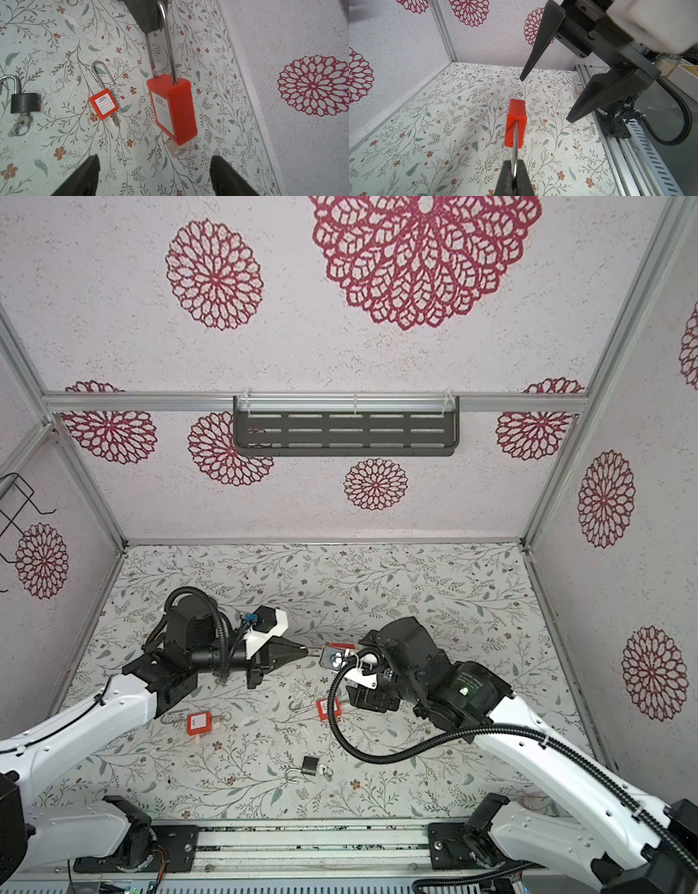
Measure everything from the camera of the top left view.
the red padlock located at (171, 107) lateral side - Right
